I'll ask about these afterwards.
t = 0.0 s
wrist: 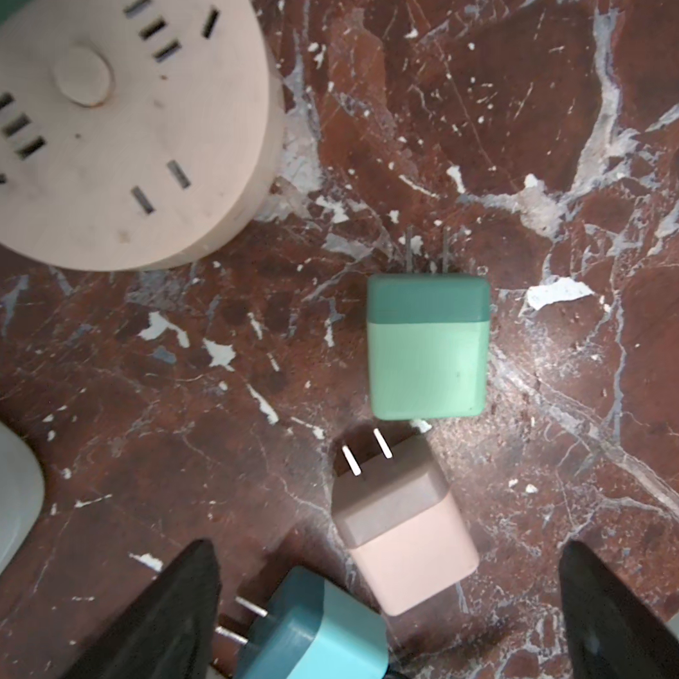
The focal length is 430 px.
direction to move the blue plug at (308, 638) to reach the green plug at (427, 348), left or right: right
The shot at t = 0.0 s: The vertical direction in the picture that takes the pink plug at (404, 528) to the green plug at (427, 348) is up.
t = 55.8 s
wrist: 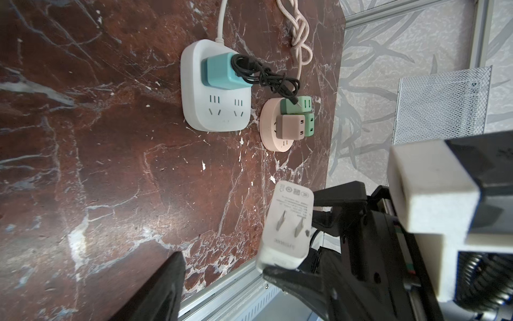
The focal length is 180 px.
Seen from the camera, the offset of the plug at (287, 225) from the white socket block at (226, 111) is 6.0 cm to the right, 10.2 cm down and 11.2 cm back.
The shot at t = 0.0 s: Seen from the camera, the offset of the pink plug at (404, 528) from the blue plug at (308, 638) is 3.4 cm to the right, 3.8 cm up and 0.2 cm back.
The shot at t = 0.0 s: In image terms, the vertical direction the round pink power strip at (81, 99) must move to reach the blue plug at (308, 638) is down.
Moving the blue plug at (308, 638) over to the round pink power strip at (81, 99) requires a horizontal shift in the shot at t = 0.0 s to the left.
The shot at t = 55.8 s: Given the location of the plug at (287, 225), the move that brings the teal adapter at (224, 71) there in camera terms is 5.3 cm to the right, 12.4 cm down and 5.1 cm back.
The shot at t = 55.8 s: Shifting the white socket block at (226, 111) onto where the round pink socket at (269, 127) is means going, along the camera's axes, 6.3 cm to the right, 0.5 cm down and 9.1 cm forward.
